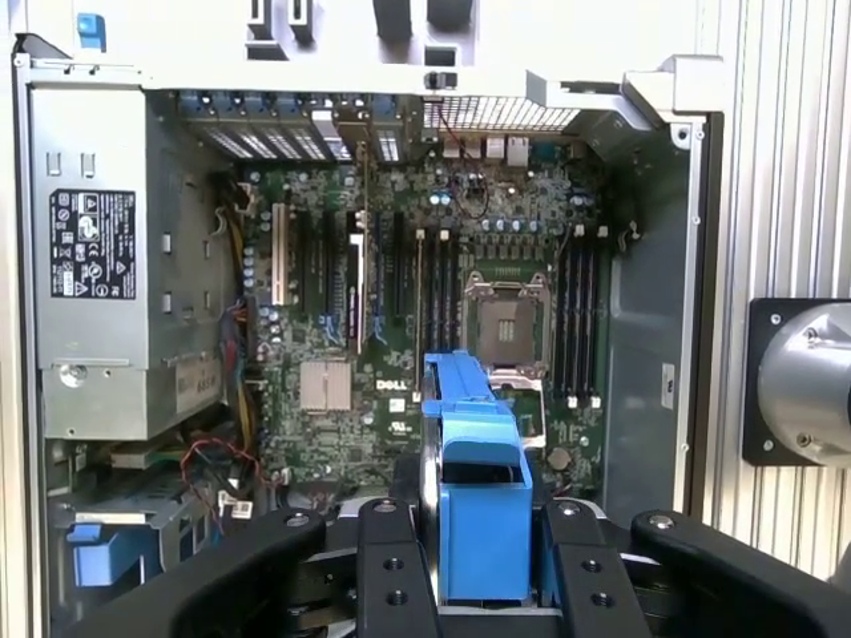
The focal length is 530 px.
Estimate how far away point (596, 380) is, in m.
0.467
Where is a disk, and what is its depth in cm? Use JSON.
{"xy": [479, 491], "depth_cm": 11.7}
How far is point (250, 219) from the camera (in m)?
0.450
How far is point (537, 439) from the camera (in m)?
0.438
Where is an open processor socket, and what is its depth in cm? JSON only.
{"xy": [513, 326], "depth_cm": 46.3}
